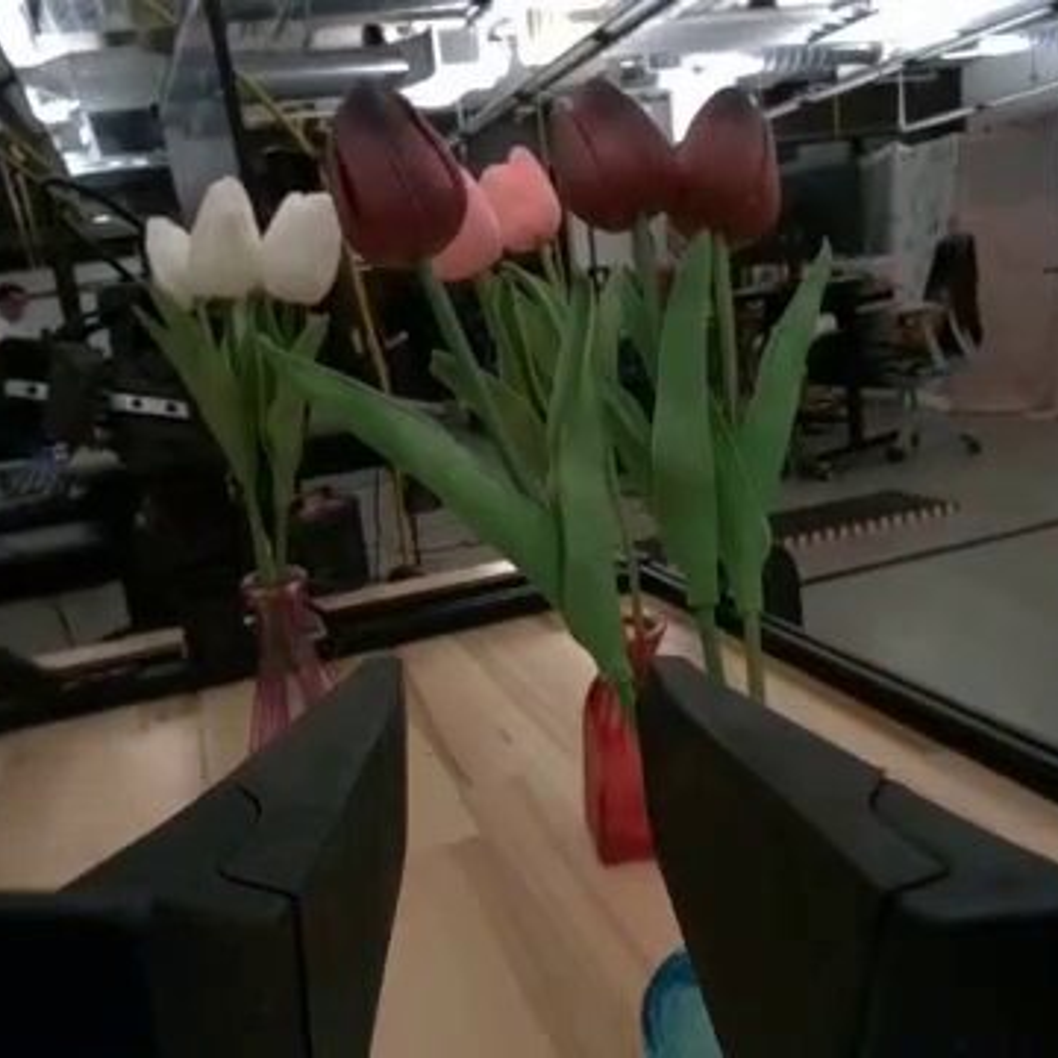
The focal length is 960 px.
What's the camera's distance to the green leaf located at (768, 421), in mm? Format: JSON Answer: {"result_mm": 261}
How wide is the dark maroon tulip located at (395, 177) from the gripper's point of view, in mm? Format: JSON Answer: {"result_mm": 41}
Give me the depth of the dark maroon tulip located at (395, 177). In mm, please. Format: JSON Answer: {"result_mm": 229}
